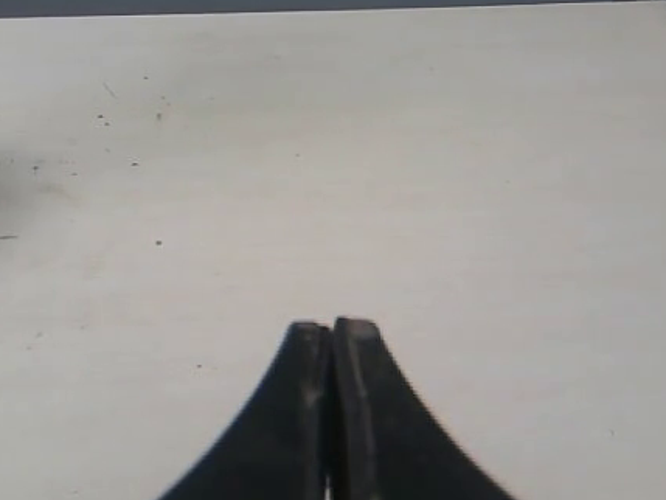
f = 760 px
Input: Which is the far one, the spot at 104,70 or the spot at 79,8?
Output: spot at 79,8
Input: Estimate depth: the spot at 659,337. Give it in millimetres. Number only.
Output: 379
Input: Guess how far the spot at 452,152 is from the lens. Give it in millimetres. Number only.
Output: 495
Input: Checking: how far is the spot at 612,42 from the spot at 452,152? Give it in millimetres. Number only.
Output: 231
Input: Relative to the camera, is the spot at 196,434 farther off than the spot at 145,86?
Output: No.
